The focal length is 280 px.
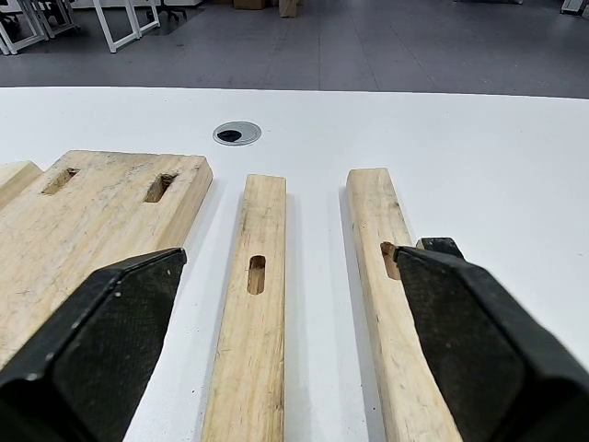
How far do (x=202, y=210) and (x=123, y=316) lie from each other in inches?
7.65

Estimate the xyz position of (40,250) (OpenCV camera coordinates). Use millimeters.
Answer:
(-169, 8, 187)

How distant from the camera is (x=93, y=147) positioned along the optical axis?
321 millimetres

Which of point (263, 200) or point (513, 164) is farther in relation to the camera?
point (513, 164)

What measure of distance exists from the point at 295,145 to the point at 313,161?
3.7 cm

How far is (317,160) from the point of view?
1.010 feet

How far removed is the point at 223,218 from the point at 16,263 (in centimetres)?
13.9

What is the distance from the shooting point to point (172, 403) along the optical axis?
0.493 ft

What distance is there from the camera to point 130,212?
0.212m

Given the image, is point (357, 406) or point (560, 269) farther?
point (560, 269)

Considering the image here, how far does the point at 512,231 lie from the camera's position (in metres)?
0.236

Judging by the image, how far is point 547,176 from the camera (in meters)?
0.288

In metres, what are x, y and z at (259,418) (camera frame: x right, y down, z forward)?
(-0.015, 0.082, 0.127)

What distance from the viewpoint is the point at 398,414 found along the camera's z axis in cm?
12.5

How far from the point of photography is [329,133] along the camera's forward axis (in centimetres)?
34.7

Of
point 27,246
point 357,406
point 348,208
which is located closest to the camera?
point 357,406

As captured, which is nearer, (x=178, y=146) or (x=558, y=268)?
(x=558, y=268)

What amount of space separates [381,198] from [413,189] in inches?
2.58

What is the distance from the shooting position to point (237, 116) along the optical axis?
0.375 meters

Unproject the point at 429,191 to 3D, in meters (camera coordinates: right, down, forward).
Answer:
(0.132, -0.044, 0.271)

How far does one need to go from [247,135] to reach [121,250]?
0.213 meters

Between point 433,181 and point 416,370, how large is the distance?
20.4 cm

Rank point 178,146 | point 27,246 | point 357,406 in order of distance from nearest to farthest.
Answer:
point 357,406 → point 27,246 → point 178,146
